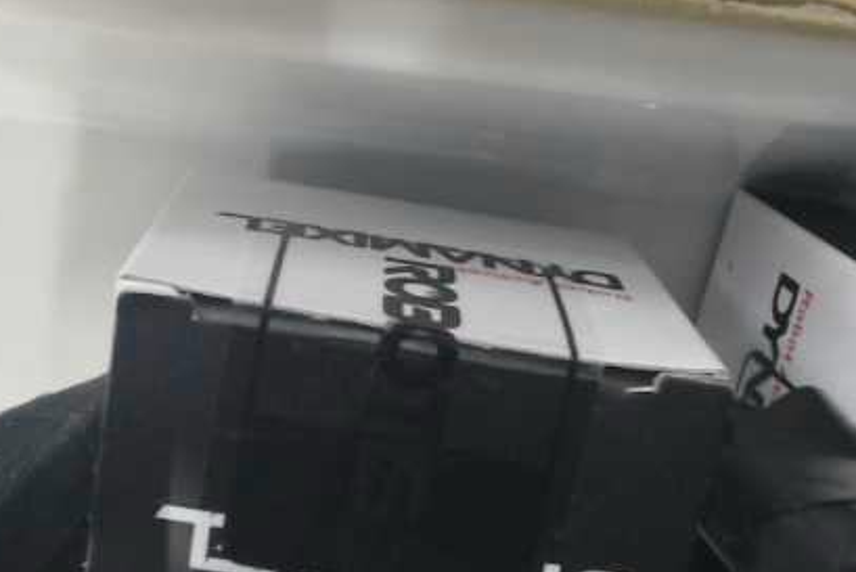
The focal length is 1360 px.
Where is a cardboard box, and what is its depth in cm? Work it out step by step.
Location: (413, 434)
Opposite edges: (103, 439), (693, 527)
Span in pixels = √((693 - 103)² + (527 - 439)²) = 597 px
True span ≈ 5.2 cm
Distance from the camera = focal length × true span / span in pixels = 1360 × 5.2 / 597 = 11.8 cm
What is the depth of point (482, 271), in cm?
13.5
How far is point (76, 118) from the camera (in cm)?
14.0
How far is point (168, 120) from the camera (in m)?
0.139
